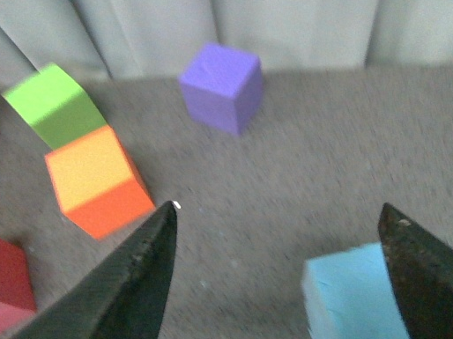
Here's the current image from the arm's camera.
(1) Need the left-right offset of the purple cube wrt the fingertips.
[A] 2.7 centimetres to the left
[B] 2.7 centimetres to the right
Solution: [A] 2.7 centimetres to the left
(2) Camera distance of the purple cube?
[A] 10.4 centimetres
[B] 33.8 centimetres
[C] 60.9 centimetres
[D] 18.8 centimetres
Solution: [B] 33.8 centimetres
